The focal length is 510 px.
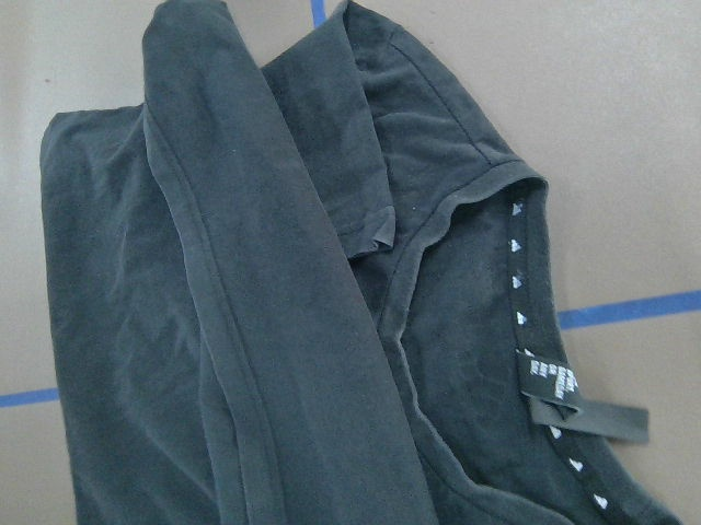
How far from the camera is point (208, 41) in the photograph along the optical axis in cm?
32.0

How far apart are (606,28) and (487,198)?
0.115 meters

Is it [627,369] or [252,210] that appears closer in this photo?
[627,369]

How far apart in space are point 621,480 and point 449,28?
0.902ft

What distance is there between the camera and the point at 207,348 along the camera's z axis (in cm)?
32.9

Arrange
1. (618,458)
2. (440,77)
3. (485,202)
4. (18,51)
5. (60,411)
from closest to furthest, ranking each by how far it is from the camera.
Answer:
(618,458) < (485,202) < (440,77) < (60,411) < (18,51)

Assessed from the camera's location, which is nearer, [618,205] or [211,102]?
[618,205]

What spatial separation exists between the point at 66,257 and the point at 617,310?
1.302ft

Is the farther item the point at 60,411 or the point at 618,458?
the point at 60,411

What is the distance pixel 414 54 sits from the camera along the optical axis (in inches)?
12.70

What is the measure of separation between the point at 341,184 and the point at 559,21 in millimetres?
160

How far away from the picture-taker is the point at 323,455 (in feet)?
0.963

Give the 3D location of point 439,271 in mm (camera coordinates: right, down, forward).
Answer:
(51, 6, 294)

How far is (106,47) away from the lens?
1.463ft

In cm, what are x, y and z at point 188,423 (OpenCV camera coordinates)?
(-11.2, 11.2, 34.7)

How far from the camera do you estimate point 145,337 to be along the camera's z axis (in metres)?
0.371

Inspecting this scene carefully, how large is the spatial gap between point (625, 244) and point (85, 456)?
387 mm

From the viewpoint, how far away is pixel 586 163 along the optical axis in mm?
275

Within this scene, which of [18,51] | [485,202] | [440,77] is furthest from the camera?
[18,51]

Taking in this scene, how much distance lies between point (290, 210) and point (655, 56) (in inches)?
8.60

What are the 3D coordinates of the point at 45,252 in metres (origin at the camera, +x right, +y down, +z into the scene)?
(-0.250, -0.007, 0.412)

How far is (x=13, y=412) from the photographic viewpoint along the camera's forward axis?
42.1 centimetres

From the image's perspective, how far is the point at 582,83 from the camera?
0.927 ft
